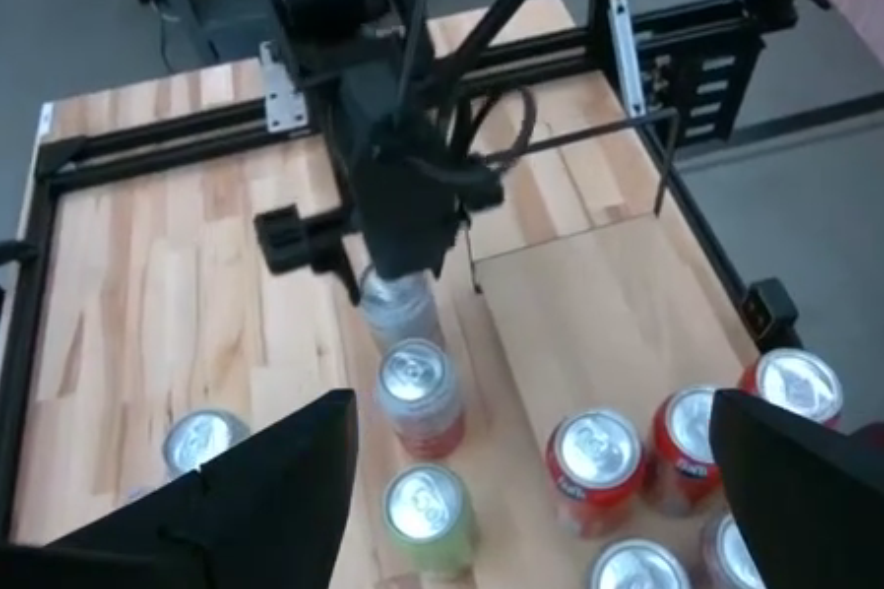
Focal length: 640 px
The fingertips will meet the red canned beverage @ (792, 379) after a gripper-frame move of 20.0cm to the right, 13.3cm down and 28.8cm forward.
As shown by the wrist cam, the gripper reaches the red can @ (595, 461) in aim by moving down.
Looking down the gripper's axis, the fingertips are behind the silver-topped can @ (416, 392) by 35.0cm.
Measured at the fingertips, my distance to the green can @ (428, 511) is 34.9cm.
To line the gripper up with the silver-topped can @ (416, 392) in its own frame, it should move 5.8cm to the left and 17.5cm down.
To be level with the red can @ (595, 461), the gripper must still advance 25.0cm.
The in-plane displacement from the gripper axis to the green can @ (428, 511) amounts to 4.4cm to the left and 22.2cm down.
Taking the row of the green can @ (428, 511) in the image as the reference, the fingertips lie above it.
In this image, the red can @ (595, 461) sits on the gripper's right.
